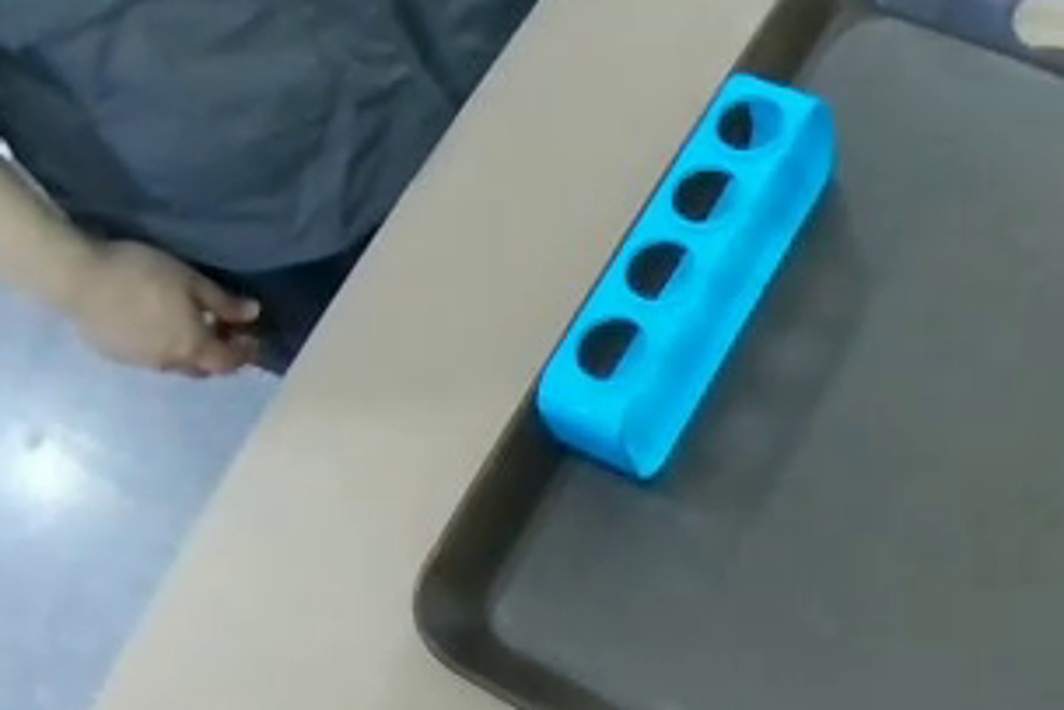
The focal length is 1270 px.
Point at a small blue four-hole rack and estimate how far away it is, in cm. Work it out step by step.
Location: (687, 271)
Edge pixels: (586, 452), (796, 88)
Apparent size = √((796 − 586)² + (452 − 88)²) = 420 px
Real size ≈ 17.4 cm
Distance from the camera = focal length × real size ÷ apparent size = 1270 × 17.4 ÷ 420 = 52.6 cm
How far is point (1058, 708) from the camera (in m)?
0.463
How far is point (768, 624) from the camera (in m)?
0.493
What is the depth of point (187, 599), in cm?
54.1
